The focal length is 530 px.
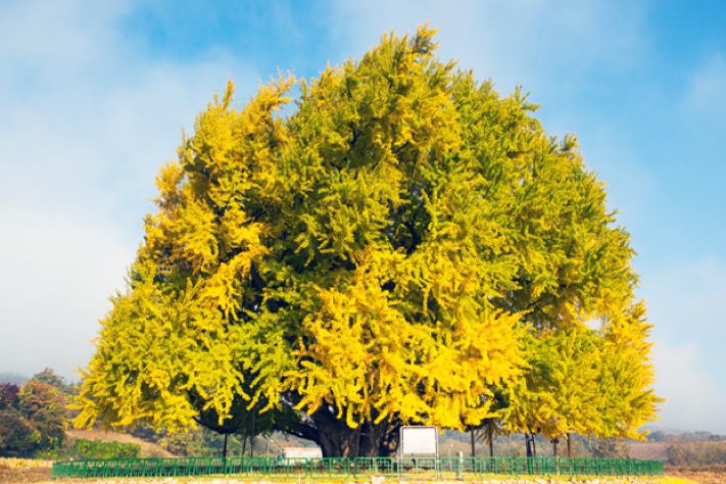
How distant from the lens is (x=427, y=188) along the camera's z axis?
76.9ft

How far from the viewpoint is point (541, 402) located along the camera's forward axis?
905 inches

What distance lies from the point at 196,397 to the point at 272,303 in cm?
509

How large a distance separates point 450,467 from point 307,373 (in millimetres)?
6950

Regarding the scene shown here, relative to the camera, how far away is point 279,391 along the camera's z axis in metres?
20.6

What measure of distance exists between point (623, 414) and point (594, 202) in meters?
10.5

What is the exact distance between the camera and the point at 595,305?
25835 mm

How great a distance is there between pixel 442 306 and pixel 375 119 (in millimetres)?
7952

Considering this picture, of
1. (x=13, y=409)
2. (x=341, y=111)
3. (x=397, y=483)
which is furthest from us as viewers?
(x=13, y=409)

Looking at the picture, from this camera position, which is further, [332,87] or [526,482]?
[332,87]

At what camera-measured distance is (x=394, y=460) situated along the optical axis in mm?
20077

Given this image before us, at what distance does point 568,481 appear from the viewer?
21.7 meters

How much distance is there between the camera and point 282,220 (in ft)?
75.9

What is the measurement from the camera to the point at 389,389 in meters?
19.8

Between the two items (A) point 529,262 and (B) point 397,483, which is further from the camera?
(A) point 529,262

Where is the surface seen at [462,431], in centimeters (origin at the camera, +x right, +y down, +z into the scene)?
(429, 821, 2275)

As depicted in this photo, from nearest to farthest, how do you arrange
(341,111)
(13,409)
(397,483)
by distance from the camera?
(397,483) → (341,111) → (13,409)

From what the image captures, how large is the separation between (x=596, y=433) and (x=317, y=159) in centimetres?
1770

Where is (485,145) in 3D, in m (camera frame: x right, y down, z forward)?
(5.63, -4.44, 24.30)

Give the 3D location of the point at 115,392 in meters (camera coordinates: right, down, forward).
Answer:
(-9.33, 5.69, 19.92)

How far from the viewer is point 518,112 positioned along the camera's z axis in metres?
27.0

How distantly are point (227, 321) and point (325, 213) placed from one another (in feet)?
19.9
